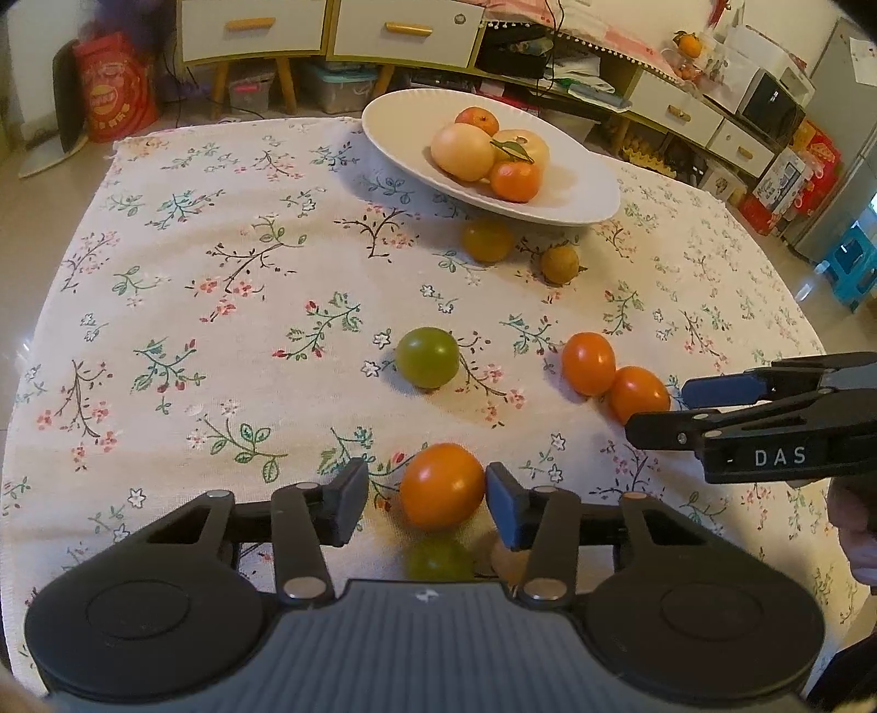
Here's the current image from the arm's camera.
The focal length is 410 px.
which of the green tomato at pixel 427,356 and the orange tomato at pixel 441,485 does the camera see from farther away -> The green tomato.
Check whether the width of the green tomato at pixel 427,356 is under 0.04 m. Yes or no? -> Yes.
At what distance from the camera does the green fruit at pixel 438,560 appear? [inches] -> Approximately 5.4 in.
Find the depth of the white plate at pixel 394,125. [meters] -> Approximately 0.276 m.
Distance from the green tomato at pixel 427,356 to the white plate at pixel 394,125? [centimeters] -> Approximately 21.0 cm.
